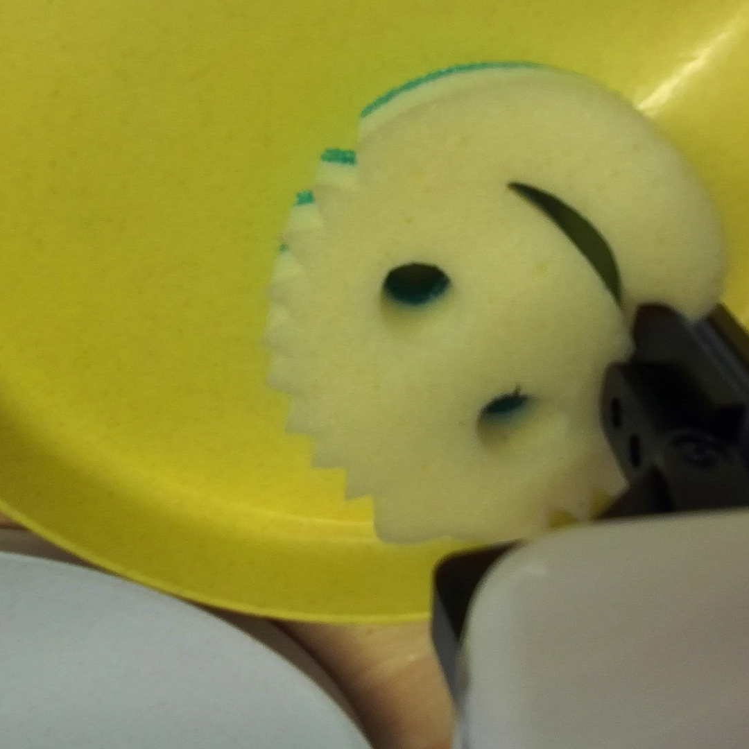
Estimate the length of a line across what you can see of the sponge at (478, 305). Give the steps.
Real span ≈ 10.0 cm
Edge pixels: (374, 513), (592, 81)
Span in pixels = √((592 − 374)² + (513 − 81)²) = 484 px
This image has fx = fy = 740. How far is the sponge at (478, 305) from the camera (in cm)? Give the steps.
Distance from the camera = focal length × real span / span in pixels = 740 × 10.0 / 484 = 15.3 cm
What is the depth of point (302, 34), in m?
0.159
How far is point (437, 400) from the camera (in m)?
0.157
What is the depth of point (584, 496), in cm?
16.7
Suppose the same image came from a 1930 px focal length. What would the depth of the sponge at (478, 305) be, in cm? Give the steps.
Distance from the camera = focal length × real span / span in pixels = 1930 × 10.0 / 484 = 39.9 cm
